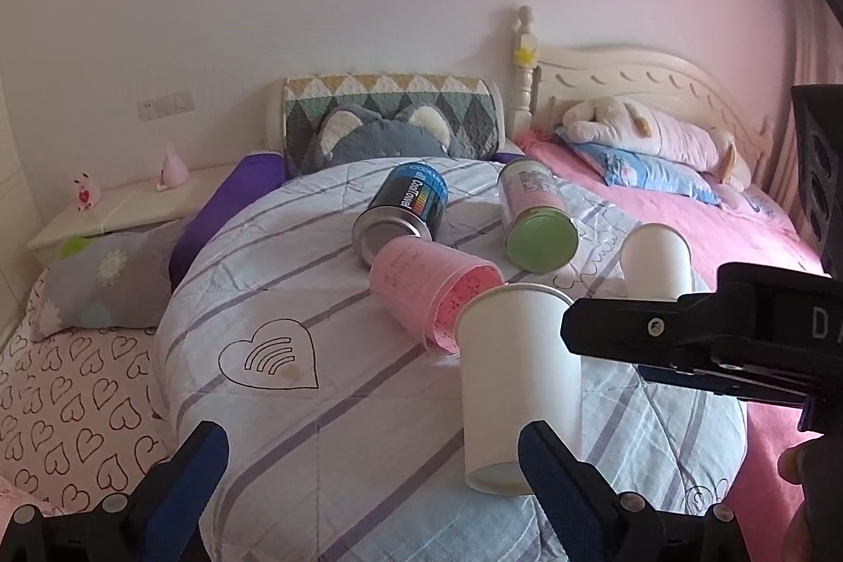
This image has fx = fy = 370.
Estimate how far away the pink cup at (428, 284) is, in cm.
22.9
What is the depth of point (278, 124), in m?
1.016
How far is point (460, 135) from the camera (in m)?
1.018
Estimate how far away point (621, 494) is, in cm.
6.5
